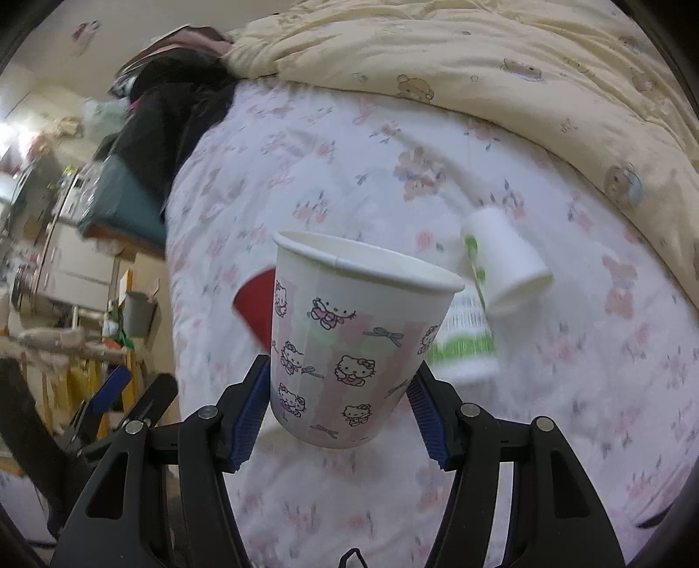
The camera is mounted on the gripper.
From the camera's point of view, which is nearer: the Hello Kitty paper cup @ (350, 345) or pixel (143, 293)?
It's the Hello Kitty paper cup @ (350, 345).
